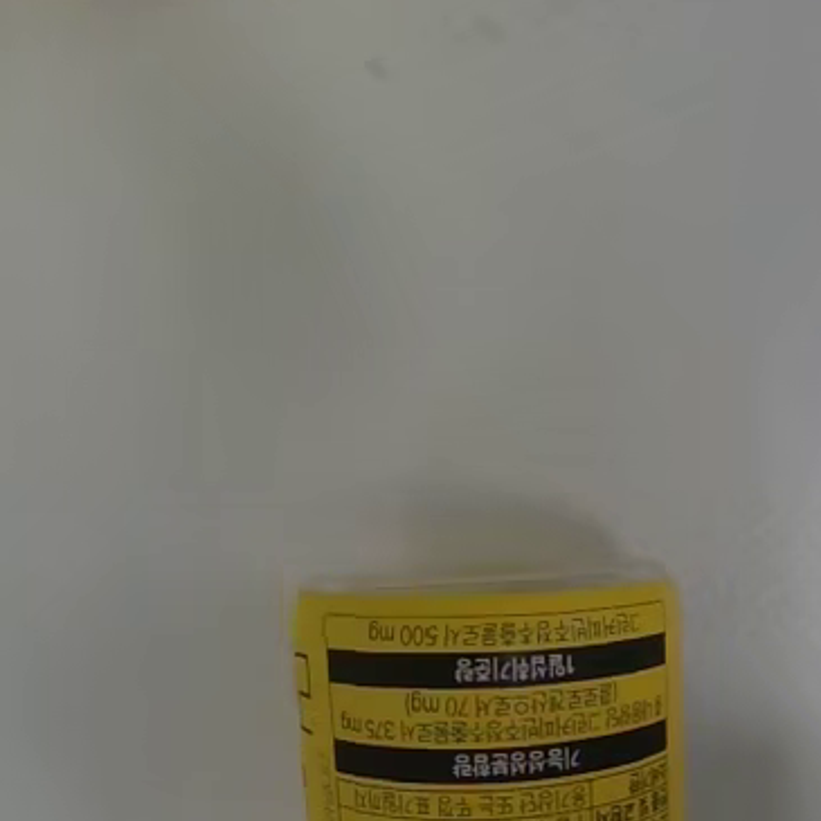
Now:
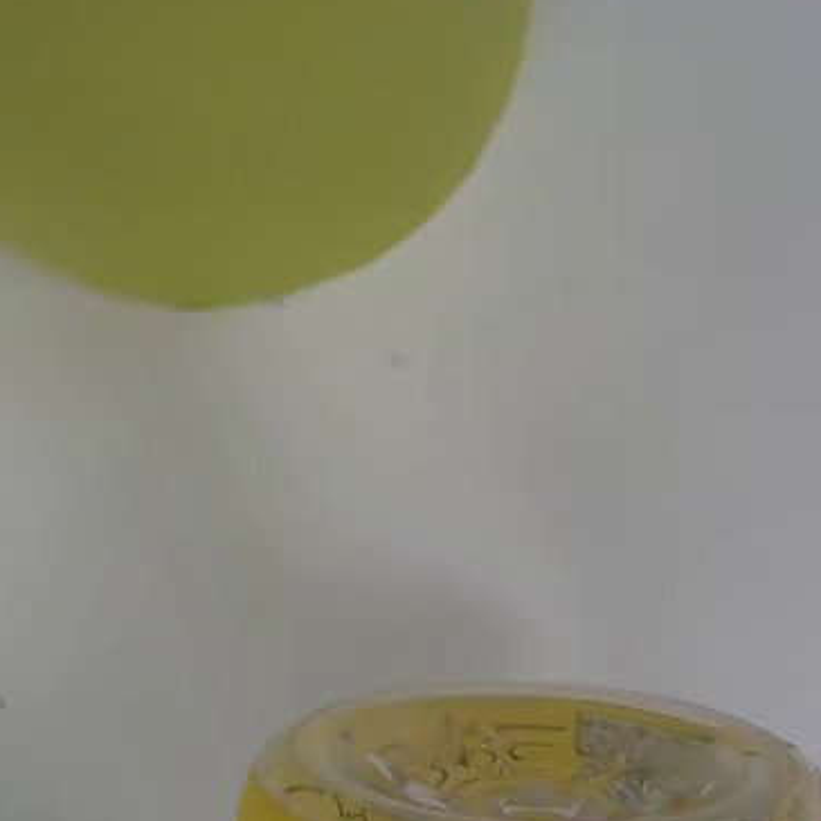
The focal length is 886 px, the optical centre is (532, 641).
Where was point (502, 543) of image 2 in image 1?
[493, 313]
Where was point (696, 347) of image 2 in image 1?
[758, 75]
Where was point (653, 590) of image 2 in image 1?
[669, 385]
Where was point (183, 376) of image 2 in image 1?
[126, 76]
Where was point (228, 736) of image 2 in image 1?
[164, 519]
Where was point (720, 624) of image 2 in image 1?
[747, 433]
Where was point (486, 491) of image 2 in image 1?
[480, 247]
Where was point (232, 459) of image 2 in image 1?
[181, 187]
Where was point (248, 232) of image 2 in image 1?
out of view
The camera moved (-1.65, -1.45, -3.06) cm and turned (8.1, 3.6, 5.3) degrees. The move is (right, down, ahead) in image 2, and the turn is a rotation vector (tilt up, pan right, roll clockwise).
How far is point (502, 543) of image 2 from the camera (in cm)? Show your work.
Match in image 1: (493, 313)
Lens distortion: small
Corrected for the turn = (493, 313) rotated by (-8.1, -3.6, -5.3) degrees = (416, 455)
Parallax in y = 455 − 543 = -88 px
Pixels from centre = 455 − 641 = -186 px
Depth = (focal length × move down − pixels from centre × move ahead) / parallax = (886 × (-1.45) − (-186) × (-3.06)) / (-88) = (-1284.7 − 569.16) / (-88) = -1853.86 / (-88) = 21.1 cm
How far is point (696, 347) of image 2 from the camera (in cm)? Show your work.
Match in image 1: (758, 75)
Lens distortion: small
Corrected for the turn = (758, 75) rotated by (-8.1, -3.6, -5.3) degrees = (642, 229)
Parallax in y = 229 − 347 = -118 px
Pixels from centre = 229 − 641 = -412 px
Depth = (focal length × move down − pixels from centre × move ahead) / parallax = (886 × (-1.45) − (-412) × (-3.06)) / (-118) = (-1284.7 − 1260.72) / (-118) = -2545.42 / (-118) = 21.6 cm
